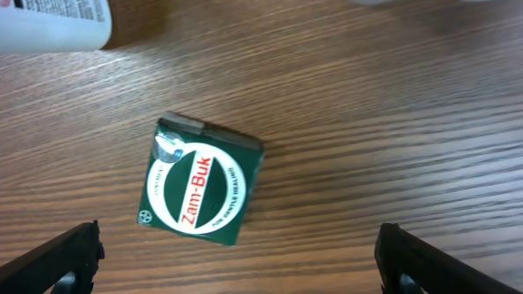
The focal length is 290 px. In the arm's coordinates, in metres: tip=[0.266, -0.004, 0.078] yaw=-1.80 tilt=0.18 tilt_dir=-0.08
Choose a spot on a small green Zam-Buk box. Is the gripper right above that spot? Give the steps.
Small green Zam-Buk box: at (202, 190)
Going straight down, the gripper lands at: (241, 164)
Gap right in the image ~ -0.021 m
Gap up in the image ~ -0.015 m
Image right, in the arm's axes = (cos(yaw), sin(yaw)) = (cos(-1.80), sin(-1.80)) = (-0.227, -0.974)
Image up, in the arm's axes = (-sin(yaw), cos(yaw)) = (0.974, -0.227)
Move = gap right * image right + gap up * image up = -0.021 * (-0.227, -0.974) + (-0.015) * (0.974, -0.227) = (-0.010, 0.024) m
New position = tip + move = (0.266, -0.004) + (-0.010, 0.024) = (0.256, 0.020) m
Length of the move = sqrt((-0.010)**2 + 0.024**2) = 0.026 m
Lined up (within 0.02 m)? 0.026 >= 0.02, so no
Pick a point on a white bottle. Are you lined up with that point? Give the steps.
White bottle: at (36, 11)
Going straight down, the gripper lands at: (241, 164)
Gap right in the image ~ -0.070 m
Gap up in the image ~ 0.072 m
Image right, in the arm's axes = (cos(yaw), sin(yaw)) = (cos(-1.80), sin(-1.80)) = (-0.227, -0.974)
Image up, in the arm's axes = (-sin(yaw), cos(yaw)) = (0.974, -0.227)
Move = gap right * image right + gap up * image up = -0.070 * (-0.227, -0.974) + 0.072 * (0.974, -0.227) = (0.086, 0.052) m
New position = tip + move = (0.266, -0.004) + (0.086, 0.052) = (0.352, 0.048) m
Length of the move = sqrt(0.086**2 + 0.052**2) = 0.100 m
Lined up (within 0.02 m)? 0.100 >= 0.02, so no
